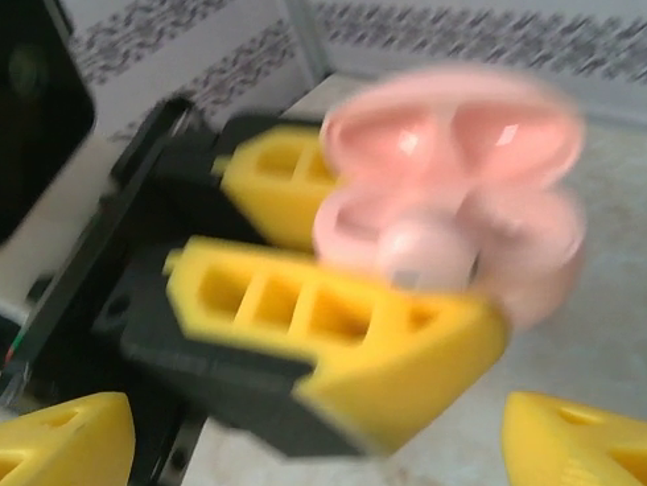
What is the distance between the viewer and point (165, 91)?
0.751m

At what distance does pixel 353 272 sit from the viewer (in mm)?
99

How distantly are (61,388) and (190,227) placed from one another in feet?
0.162

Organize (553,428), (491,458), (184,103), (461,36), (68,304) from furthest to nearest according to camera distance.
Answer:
(461,36)
(491,458)
(184,103)
(68,304)
(553,428)

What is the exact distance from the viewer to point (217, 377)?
0.092 meters

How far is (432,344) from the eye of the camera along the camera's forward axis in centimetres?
8.9

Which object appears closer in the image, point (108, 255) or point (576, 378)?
point (108, 255)

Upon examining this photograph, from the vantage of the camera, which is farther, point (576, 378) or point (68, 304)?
point (576, 378)

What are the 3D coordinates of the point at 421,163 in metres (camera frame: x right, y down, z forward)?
(0.020, -0.016, 0.103)

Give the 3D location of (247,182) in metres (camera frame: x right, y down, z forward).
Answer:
(-0.017, -0.014, 0.116)

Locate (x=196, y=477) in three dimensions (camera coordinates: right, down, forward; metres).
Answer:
(-0.106, 0.194, 0.434)

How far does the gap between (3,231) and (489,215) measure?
88 millimetres

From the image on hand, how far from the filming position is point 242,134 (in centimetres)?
12.7

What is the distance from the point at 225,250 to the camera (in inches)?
4.10

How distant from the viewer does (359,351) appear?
0.089 metres

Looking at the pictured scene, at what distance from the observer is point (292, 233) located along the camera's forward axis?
0.409 ft

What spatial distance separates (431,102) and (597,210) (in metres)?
0.465

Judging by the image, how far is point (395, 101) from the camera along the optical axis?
0.095 metres

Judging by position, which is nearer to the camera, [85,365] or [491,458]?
[85,365]

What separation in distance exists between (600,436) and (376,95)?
0.217ft

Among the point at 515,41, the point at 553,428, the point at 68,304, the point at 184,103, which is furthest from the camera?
the point at 515,41

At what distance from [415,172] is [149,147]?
82 millimetres

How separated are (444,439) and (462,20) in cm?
50.7
